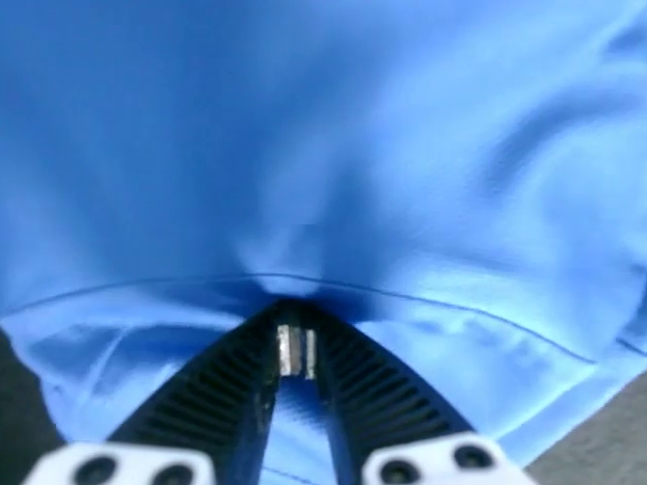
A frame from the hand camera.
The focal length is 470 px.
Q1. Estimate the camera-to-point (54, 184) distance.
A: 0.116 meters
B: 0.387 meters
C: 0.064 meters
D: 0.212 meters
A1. A

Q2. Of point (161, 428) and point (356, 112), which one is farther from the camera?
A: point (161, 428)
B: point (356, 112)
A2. B

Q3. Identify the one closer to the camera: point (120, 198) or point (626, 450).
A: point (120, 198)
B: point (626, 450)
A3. A

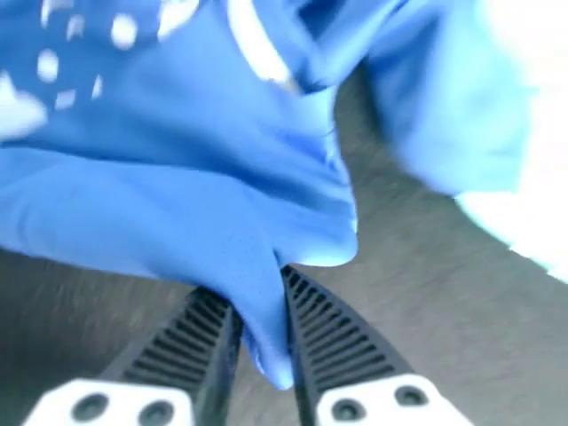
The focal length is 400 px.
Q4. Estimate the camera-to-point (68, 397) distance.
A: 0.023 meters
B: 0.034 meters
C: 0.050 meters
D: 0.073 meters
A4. D

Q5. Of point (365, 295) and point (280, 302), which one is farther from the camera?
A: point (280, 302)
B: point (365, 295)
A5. B

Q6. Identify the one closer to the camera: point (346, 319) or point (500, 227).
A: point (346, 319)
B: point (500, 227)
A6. A

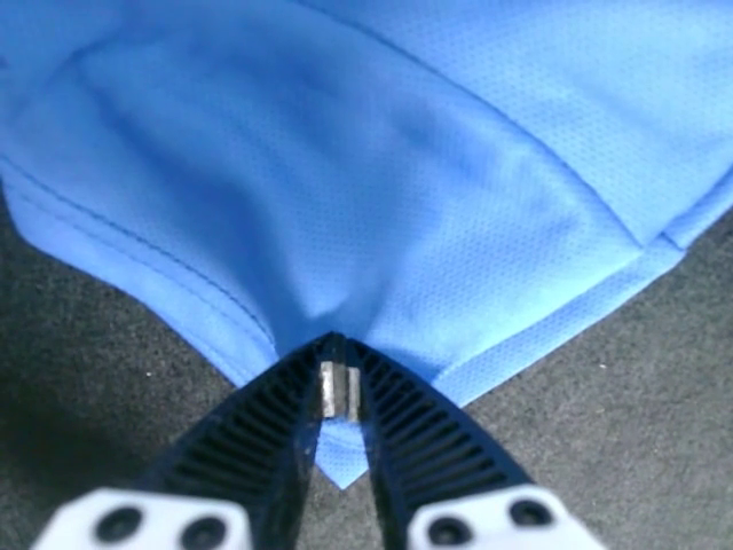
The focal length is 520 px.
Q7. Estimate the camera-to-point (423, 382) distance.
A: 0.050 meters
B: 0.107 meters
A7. B

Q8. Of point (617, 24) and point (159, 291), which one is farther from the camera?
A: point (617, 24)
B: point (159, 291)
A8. B

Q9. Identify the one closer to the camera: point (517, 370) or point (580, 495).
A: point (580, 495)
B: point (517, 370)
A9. B

